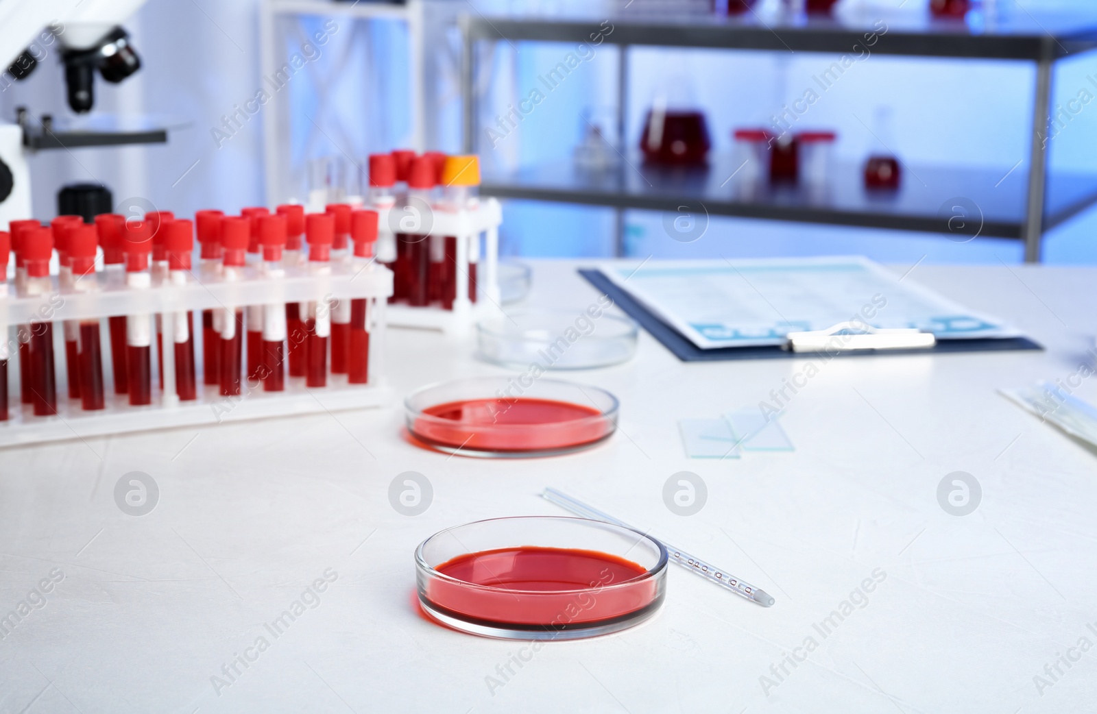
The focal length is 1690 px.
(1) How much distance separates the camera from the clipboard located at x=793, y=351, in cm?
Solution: approximately 98cm
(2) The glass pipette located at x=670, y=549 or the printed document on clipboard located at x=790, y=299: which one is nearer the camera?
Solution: the glass pipette
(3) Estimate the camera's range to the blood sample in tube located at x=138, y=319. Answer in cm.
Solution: approximately 83cm
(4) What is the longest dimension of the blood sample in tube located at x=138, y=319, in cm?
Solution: approximately 9cm
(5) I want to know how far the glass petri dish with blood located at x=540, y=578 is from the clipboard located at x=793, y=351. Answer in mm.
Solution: approximately 354mm
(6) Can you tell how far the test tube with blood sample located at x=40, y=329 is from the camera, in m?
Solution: approximately 0.82m
